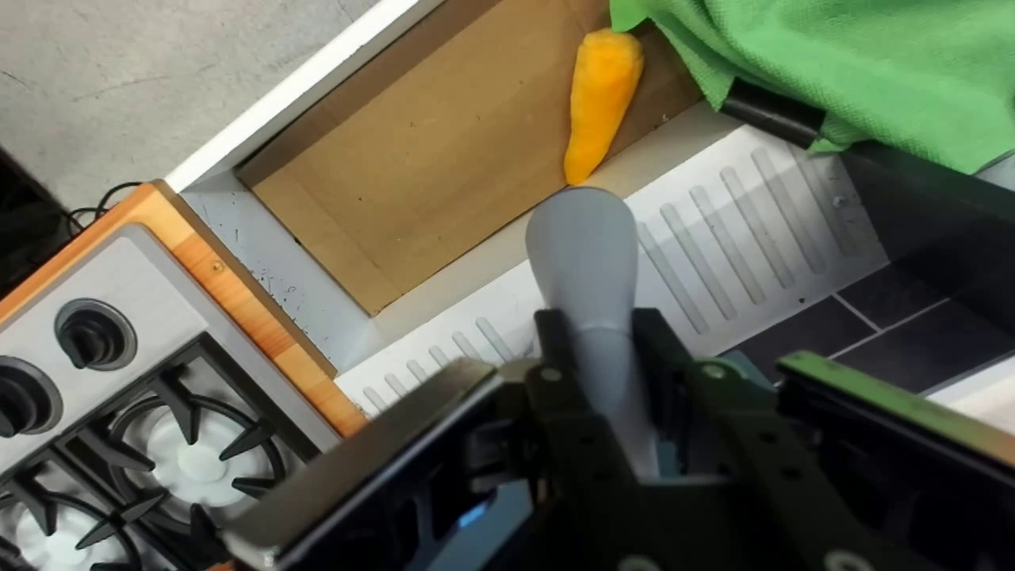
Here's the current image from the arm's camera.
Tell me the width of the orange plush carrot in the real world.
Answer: 0.036 m
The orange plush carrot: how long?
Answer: 0.094 m
